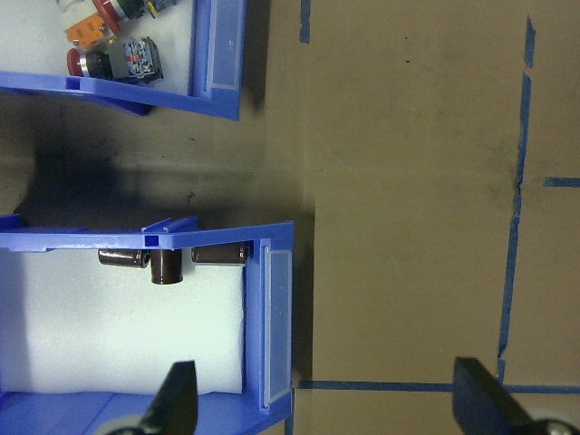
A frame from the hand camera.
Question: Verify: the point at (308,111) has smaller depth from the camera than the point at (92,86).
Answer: nope

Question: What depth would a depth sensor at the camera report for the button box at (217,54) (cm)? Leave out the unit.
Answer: 38.0

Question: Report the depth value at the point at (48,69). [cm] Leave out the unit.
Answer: 42.1

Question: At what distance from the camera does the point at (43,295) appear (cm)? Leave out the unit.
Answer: 42.7

